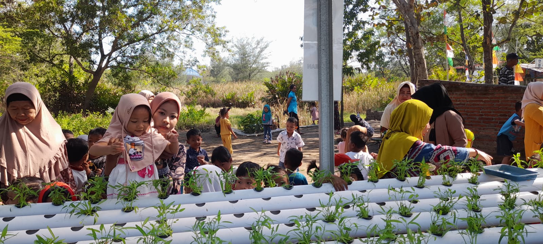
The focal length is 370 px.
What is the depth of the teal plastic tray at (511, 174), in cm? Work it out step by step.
Opposite edges: (484, 166), (535, 178)
Actual span: about 29.8 cm
Span in pixels = sqrt((535 - 484)^2 + (178 - 166)^2) = 52 px
Distance = focal length * actual span / span in pixels = 370 * 29.8 / 52 = 212.0 cm
